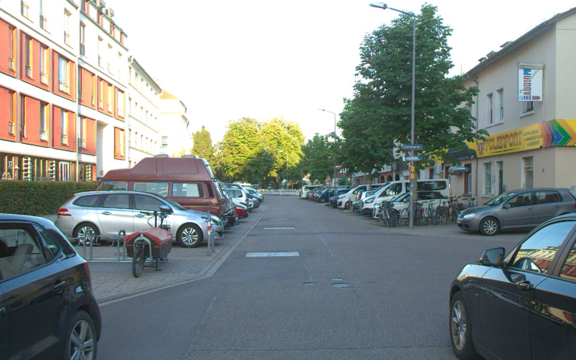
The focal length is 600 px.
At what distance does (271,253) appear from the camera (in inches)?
582

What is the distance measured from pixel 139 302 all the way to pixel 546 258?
587cm

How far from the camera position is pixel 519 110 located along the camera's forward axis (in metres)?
28.0

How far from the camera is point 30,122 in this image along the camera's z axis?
122 ft

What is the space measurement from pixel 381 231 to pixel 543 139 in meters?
8.49

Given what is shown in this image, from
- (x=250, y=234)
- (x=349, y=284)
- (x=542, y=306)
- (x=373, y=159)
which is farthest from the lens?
(x=373, y=159)

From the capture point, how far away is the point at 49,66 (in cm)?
4028

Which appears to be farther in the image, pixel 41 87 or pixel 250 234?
pixel 41 87

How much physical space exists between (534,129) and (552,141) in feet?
6.07

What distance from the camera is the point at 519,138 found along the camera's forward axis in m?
27.5

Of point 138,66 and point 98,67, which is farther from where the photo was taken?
point 138,66

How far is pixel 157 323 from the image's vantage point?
23.6ft

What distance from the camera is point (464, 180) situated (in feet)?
120

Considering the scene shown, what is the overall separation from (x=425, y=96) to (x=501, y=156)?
6.47 metres

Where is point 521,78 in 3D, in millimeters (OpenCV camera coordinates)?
(9785, -4053, 25093)

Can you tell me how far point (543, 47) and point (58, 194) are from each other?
20492 mm

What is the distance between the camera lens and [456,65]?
29268 millimetres

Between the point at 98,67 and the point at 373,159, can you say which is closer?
the point at 373,159

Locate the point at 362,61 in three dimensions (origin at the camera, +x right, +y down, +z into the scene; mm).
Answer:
(3502, -5286, 28324)

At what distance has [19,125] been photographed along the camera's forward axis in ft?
117

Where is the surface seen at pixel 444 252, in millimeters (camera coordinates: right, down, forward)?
(3863, 1692, 14776)

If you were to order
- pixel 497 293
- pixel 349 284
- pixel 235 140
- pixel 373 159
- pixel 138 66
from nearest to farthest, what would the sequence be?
pixel 497 293 < pixel 349 284 < pixel 373 159 < pixel 138 66 < pixel 235 140

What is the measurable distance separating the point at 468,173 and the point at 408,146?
1344cm
